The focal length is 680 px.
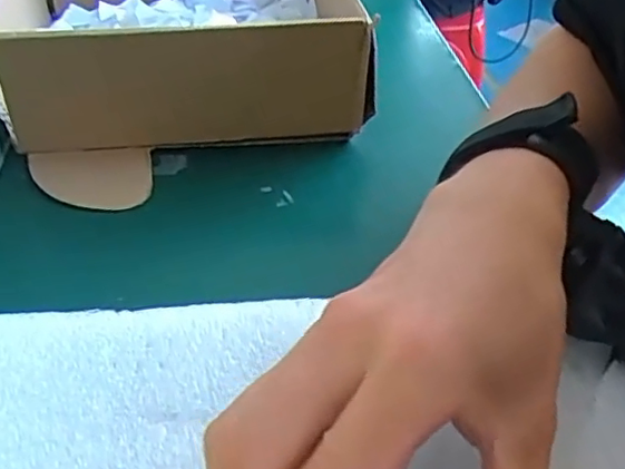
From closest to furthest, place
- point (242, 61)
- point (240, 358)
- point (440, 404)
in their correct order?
point (440, 404) < point (240, 358) < point (242, 61)

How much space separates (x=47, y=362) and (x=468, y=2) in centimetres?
126.4

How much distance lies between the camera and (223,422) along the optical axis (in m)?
0.186

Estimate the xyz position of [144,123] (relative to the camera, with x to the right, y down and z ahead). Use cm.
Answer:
(-9.4, -6.3, 37.8)

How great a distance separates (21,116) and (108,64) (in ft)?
0.188

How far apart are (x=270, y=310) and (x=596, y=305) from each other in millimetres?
127

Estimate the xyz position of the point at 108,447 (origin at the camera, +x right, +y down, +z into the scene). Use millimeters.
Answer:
(-70, 73, 233)

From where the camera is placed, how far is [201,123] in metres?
0.390

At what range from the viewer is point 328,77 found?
381 millimetres

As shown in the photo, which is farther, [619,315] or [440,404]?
[619,315]

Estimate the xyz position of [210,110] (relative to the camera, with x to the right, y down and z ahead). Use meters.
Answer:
(-0.058, -0.070, 0.385)

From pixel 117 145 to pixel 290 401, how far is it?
253 millimetres

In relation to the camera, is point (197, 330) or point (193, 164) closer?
point (197, 330)

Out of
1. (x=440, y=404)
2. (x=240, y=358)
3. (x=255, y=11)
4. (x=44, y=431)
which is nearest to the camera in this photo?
(x=440, y=404)

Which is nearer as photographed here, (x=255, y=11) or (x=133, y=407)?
(x=133, y=407)

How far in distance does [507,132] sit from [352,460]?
16.1cm

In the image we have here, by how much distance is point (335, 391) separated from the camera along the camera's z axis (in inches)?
6.62

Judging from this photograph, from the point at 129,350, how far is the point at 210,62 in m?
0.170

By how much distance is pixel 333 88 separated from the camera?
38.7 centimetres

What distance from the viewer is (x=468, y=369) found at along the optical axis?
0.164m

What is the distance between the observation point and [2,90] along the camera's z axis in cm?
35.1

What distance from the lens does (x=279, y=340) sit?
0.890ft

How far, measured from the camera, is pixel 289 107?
0.391 metres
